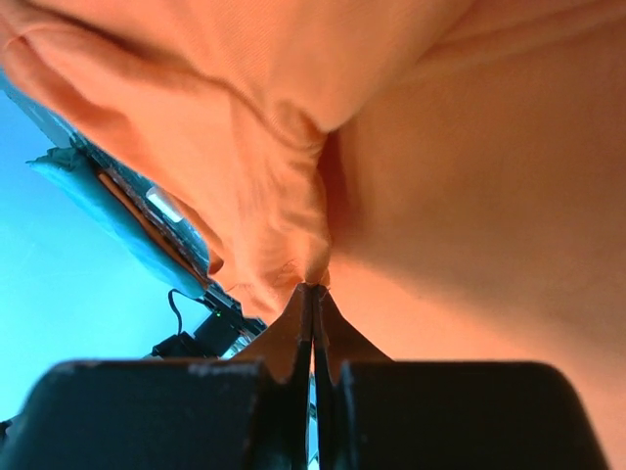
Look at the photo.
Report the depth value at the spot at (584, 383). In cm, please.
around 10.8cm
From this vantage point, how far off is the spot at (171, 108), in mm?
around 140mm
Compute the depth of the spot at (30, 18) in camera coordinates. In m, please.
around 0.142m
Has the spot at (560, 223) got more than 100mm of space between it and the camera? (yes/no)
no
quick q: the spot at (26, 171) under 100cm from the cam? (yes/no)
yes
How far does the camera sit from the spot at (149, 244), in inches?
around 20.7in
